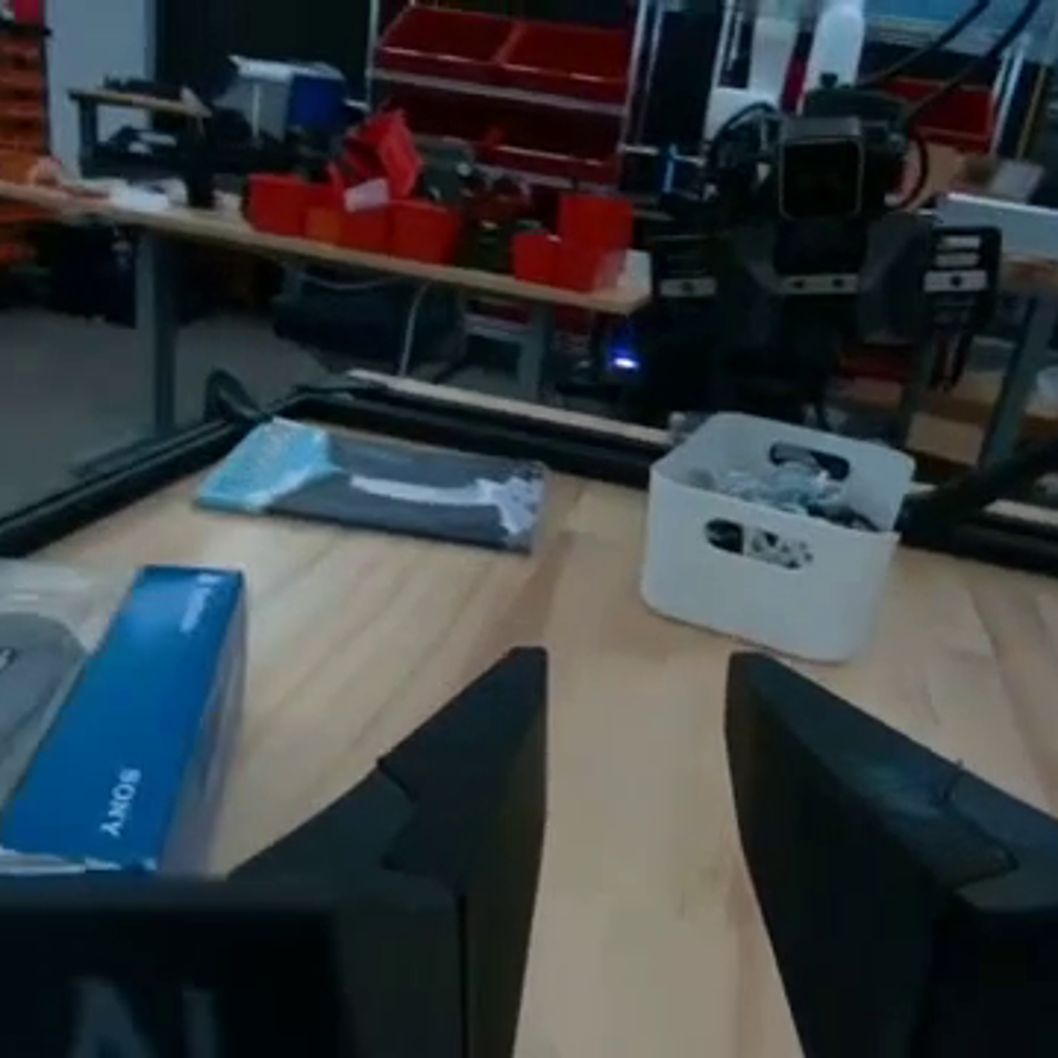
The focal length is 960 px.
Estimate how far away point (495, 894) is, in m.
0.072
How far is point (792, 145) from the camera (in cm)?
49.4
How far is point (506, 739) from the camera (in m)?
0.080
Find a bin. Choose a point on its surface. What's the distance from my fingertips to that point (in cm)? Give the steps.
Where the fingertips would meet: pixel (650, 703), depth ≈ 11.0 cm
Bin: pixel (774, 536), depth ≈ 50.3 cm
Forward = object depth - fingertip depth = 50.3 - 11.0 = 39.3 cm
Right of the fingertips ≈ 10.2 cm
Down from the fingertips ≈ -1.9 cm
Total distance = sqrt(forward^2 + right^2 + down^2) = sqrt(39.3^2 + 10.2^2 + (-1.9)^2) = 40.6 cm
